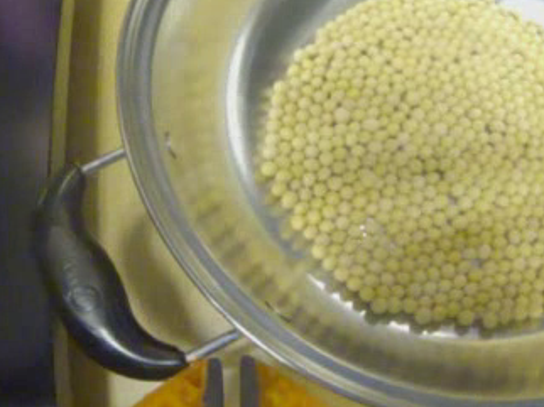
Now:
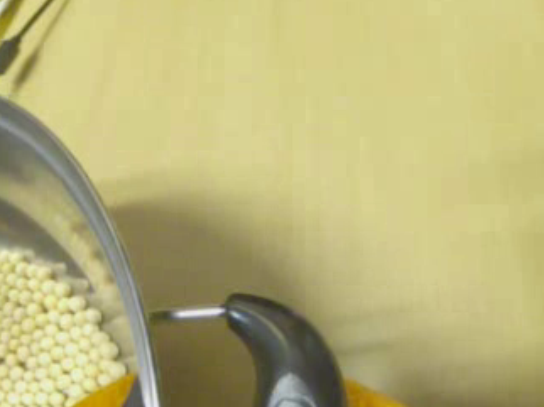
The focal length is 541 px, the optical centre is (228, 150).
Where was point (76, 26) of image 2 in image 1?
out of view
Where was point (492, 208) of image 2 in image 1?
out of view
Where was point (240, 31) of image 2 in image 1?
out of view
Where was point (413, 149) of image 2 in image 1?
out of view
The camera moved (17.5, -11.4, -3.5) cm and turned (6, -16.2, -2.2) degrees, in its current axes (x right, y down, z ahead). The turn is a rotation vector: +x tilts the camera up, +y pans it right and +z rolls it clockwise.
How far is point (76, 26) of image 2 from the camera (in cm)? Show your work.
Same point in image 1: out of view, so can't triangulate
Depth by eye ≈ 46.2 cm
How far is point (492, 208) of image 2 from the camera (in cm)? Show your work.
Same point in image 1: out of view, so can't triangulate
Depth by eye ≈ 24.4 cm
